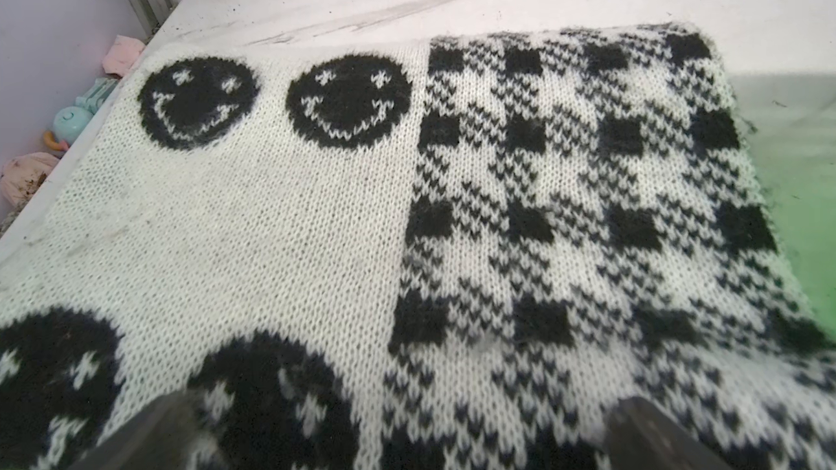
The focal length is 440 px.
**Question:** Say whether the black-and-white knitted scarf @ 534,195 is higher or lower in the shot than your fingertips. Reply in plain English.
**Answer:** In the shot, the black-and-white knitted scarf @ 534,195 appears higher than the fingertips.

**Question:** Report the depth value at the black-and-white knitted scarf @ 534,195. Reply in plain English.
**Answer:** The black-and-white knitted scarf @ 534,195 sits 17.4 cm from the camera.

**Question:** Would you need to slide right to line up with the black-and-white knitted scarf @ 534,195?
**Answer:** yep

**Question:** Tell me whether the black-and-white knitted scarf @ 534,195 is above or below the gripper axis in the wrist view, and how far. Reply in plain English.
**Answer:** Seen from the wrist camera, the black-and-white knitted scarf @ 534,195 sits off the gripper axis vertically, at 0.2 cm up.

